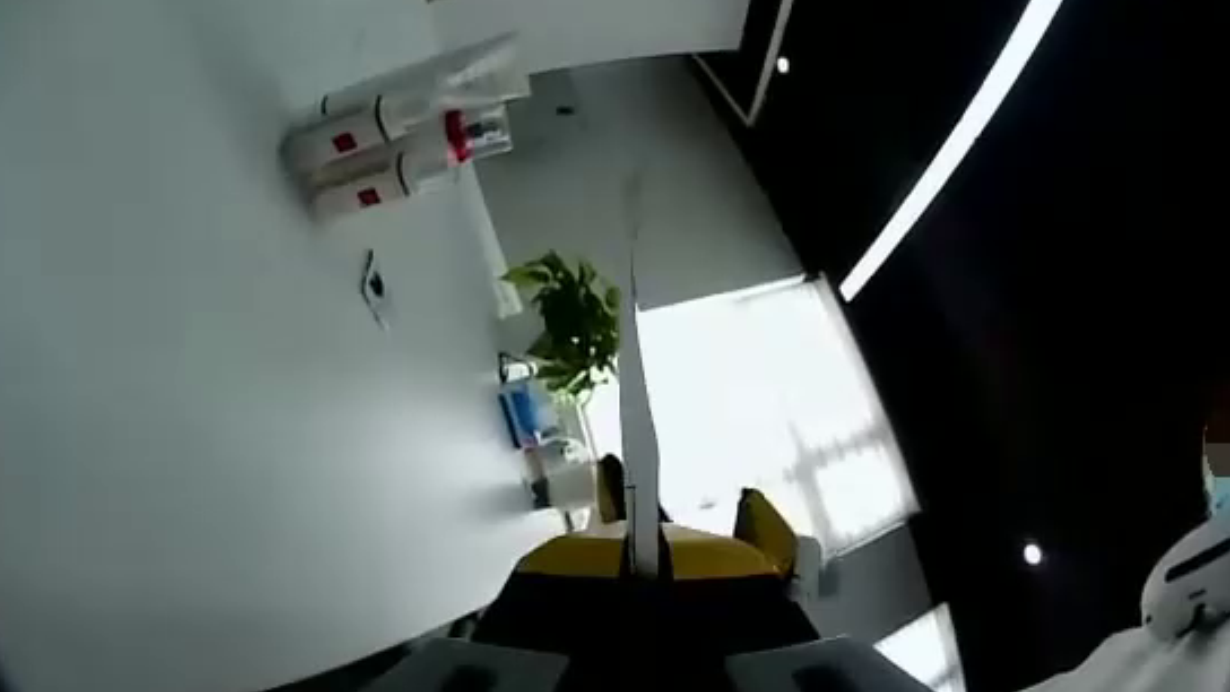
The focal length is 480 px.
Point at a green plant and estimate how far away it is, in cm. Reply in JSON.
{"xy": [577, 349], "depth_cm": 123.2}
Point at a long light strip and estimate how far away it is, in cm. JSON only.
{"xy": [1009, 73], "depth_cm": 118.3}
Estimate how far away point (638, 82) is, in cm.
358.8
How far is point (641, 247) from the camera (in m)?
3.014
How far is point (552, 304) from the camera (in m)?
1.216
